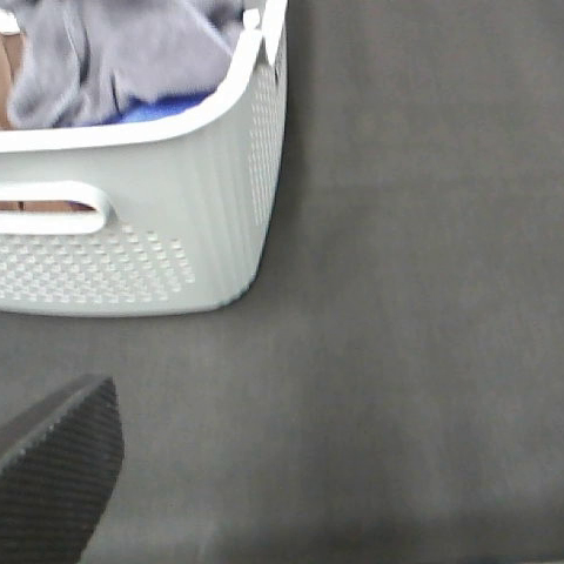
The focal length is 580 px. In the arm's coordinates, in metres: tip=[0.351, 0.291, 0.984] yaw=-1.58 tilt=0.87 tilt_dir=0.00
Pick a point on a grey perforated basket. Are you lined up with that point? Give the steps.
Grey perforated basket: at (147, 235)
Going straight down, the gripper lands at: (337, 520)
Error right in the image ≈ -0.103 m
Error up in the image ≈ 0.129 m
Image right, in the arm's axes = (cos(yaw), sin(yaw)) = (cos(-1.58), sin(-1.58)) = (-0.009, -1.000)
Image up, in the arm's axes = (-sin(yaw), cos(yaw)) = (1.000, -0.009)
Move = error right × image right + error up × image up = -0.103 × (-0.009, -1.000) + 0.129 × (1.000, -0.009) = (0.130, 0.102) m
Target = tip + move = (0.351, 0.291) + (0.130, 0.102) = (0.481, 0.393) m
Length of the move = √(0.130² + 0.102²) = 0.165 m
Lined up (within 0.02 m)? 0.165 ≥ 0.02, so no
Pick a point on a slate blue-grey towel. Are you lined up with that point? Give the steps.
Slate blue-grey towel: at (123, 53)
Going straight down, the gripper lands at: (337, 520)
Error right in the image ≈ -0.152 m
Error up in the image ≈ 0.291 m
Image right, in the arm's axes = (cos(yaw), sin(yaw)) = (cos(-1.58), sin(-1.58)) = (-0.009, -1.000)
Image up, in the arm's axes = (-sin(yaw), cos(yaw)) = (1.000, -0.009)
Move = error right × image right + error up × image up = -0.152 × (-0.009, -1.000) + 0.291 × (1.000, -0.009) = (0.292, 0.149) m
Target = tip + move = (0.351, 0.291) + (0.292, 0.149) = (0.643, 0.440) m
Length of the move = √(0.292² + 0.149²) = 0.328 m
Lined up (within 0.02 m)? 0.328 ≥ 0.02, so no
